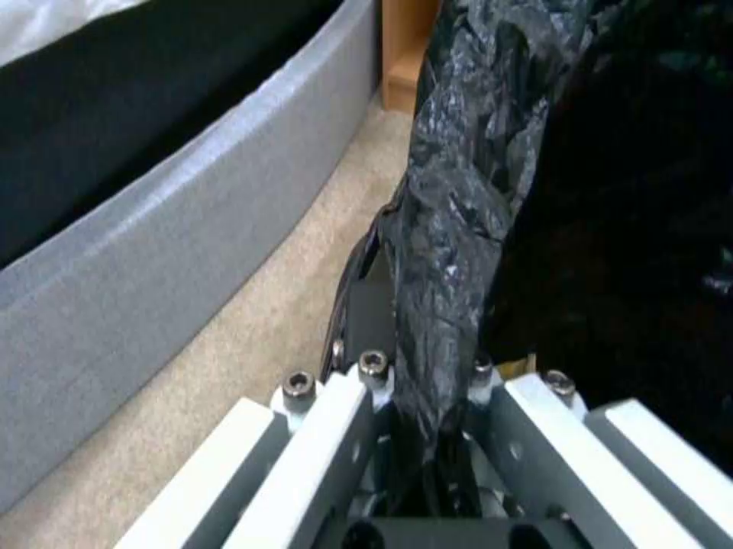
**Question:** How far off is the spot at pixel 129,345 from whoever took this picture?
**Answer:** Approx. 0.463 metres.

**Question:** Find the depth of the spot at pixel 129,415.
**Answer:** Approx. 0.481 metres.

**Question:** Which is closer: the spot at pixel 151,267, the spot at pixel 73,113?
**Answer:** The spot at pixel 73,113.

**Question:** I need to know which of the spot at pixel 33,167 and the spot at pixel 216,75 is farther from the camera.
**Answer:** The spot at pixel 216,75.

